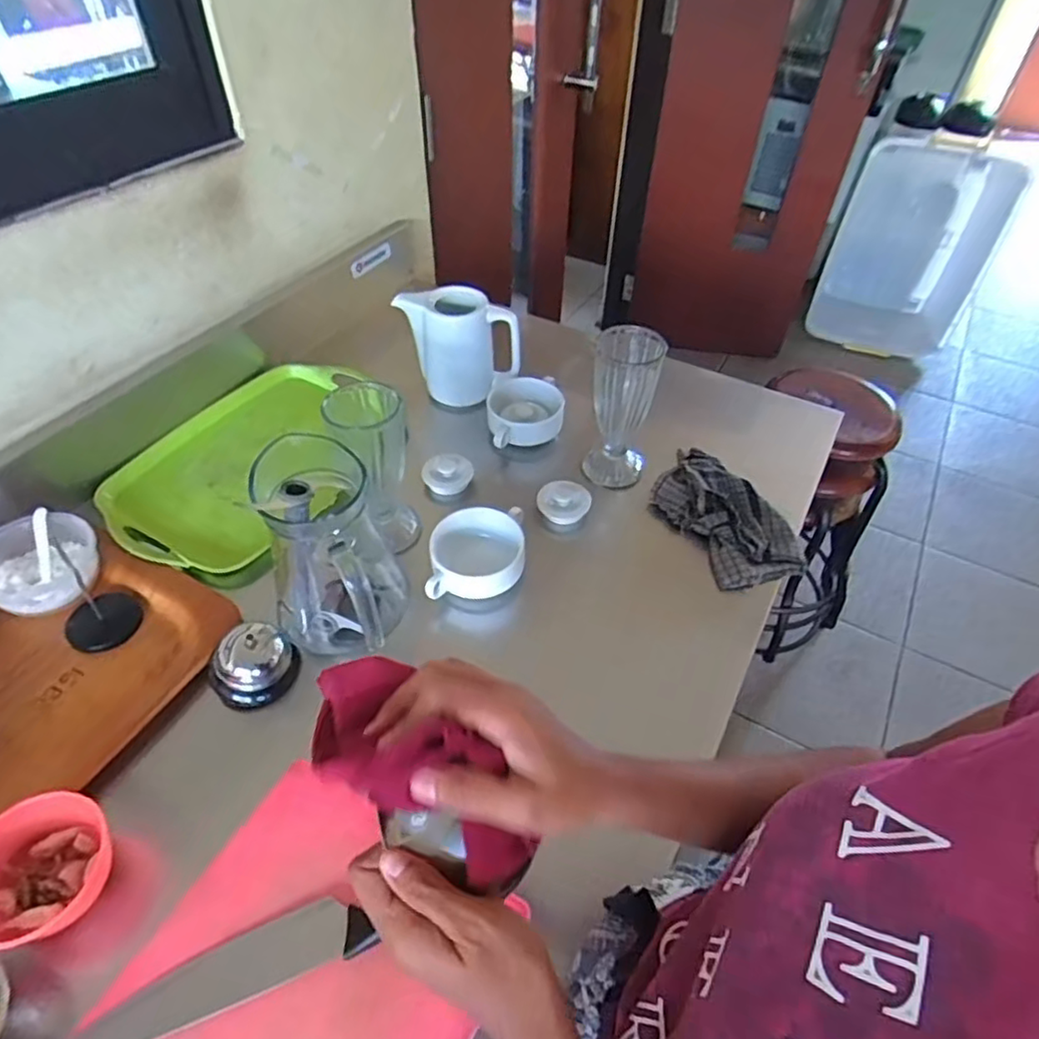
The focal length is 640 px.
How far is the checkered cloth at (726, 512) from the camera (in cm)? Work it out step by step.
Endpoints: (678, 450), (788, 577)
Physical span ≈ 20.8 cm
Span in the image = √((788 − 678)² + (577 − 450)²) = 168 px
Distance from the camera = focal length × physical span ÷ span in the image = 640 × 20.8 ÷ 168 = 79.2 cm
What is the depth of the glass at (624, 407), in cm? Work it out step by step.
Endpoints: (637, 325), (604, 488)
Physical span ≈ 21.0 cm
Span in the image = √((637 − 604)² + (488 − 325)²) = 166 px
Distance from the camera = focal length × physical span ÷ span in the image = 640 × 21.0 ÷ 166 = 81.0 cm
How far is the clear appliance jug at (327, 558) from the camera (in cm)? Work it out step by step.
Endpoints: (299, 432), (353, 658)
Physical span ≈ 22.4 cm
Span in the image = √((353 − 299)² + (658 − 432)²) = 232 px
Distance from the camera = focal length × physical span ÷ span in the image = 640 × 22.4 ÷ 232 = 61.8 cm
